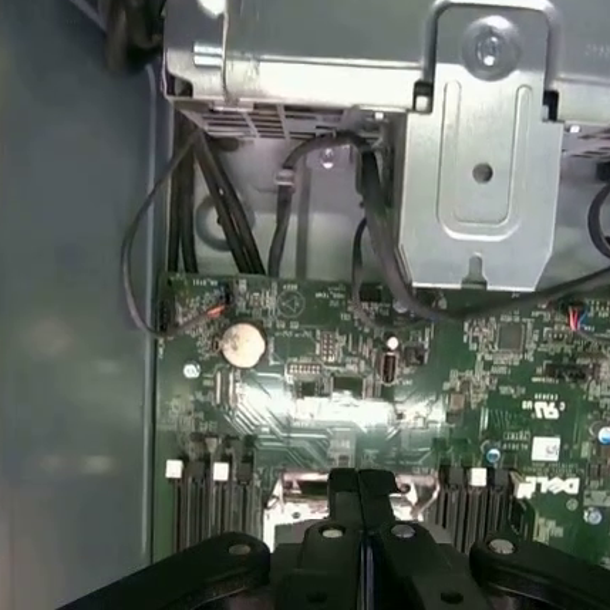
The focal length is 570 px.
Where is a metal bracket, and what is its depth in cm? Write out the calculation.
Position in the image: (484, 148)
Edges: (471, 280), (493, 4)
Size in the image = sqrt((493 - 471)^2 + (280 - 4)^2) = 277 px
True size: about 8.4 cm
Depth = focal length * true size / size in the image = 570 * 8.4 / 277 = 17.3 cm
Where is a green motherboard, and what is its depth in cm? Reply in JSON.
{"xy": [512, 421], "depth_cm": 26.9}
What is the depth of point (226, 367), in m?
0.262
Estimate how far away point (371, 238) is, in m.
0.189
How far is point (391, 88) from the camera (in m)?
0.171
